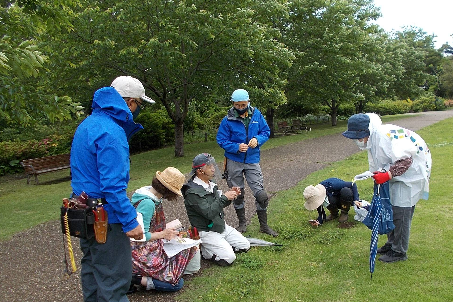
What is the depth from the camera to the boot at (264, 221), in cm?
472.6
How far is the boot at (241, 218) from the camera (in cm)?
482.0
